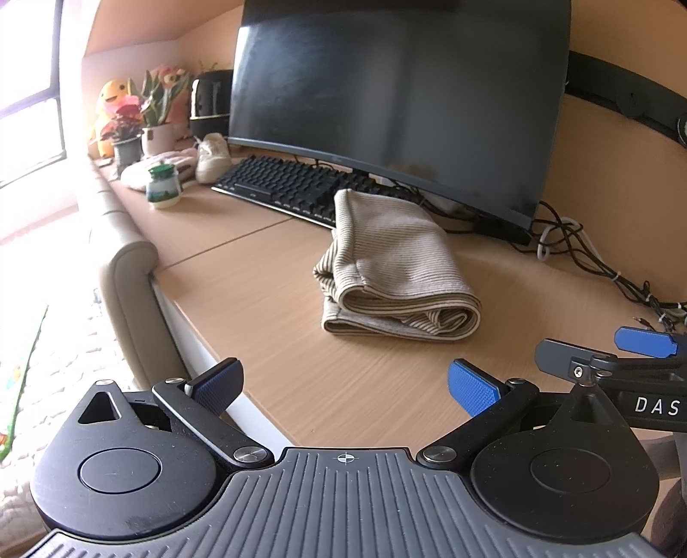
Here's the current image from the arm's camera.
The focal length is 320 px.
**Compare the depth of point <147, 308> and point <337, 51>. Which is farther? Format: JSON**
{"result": "point <337, 51>"}

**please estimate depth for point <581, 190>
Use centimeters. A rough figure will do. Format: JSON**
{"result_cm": 43}

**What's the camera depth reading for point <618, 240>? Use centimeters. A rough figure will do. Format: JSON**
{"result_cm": 41}

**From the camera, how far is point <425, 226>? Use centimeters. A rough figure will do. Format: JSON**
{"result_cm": 36}

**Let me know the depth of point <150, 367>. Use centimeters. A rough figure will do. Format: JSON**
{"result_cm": 37}

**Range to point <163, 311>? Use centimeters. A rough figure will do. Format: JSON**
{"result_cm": 34}

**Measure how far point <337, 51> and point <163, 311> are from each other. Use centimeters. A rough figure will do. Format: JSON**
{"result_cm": 48}

